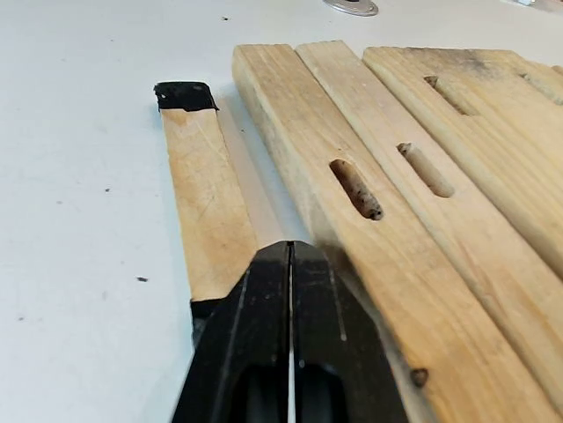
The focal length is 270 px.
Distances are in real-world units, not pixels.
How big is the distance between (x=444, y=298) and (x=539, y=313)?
0.099 feet

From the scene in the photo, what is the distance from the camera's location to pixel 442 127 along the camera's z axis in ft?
0.408

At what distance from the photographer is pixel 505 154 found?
119 millimetres

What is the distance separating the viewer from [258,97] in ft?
0.411

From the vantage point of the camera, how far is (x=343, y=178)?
112mm

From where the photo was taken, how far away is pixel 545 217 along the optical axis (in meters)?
0.100

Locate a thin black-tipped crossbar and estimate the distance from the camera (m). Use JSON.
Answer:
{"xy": [200, 195], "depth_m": 0.103}

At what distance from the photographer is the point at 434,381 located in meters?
0.068

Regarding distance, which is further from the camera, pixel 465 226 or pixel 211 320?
pixel 465 226

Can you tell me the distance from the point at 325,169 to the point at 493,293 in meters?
0.068

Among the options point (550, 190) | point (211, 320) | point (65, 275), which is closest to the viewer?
point (211, 320)

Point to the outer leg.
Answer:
(352,189)

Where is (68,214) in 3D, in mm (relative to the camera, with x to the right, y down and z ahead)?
(-79, -6, 96)

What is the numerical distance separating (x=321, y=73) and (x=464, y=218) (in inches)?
3.96

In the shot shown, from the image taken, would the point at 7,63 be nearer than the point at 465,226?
No

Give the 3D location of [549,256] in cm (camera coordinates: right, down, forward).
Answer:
(9.3, 0.9, 9.4)

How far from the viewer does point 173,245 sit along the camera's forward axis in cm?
9.4

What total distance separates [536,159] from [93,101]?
8.22 inches

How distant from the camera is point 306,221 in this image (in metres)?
0.106
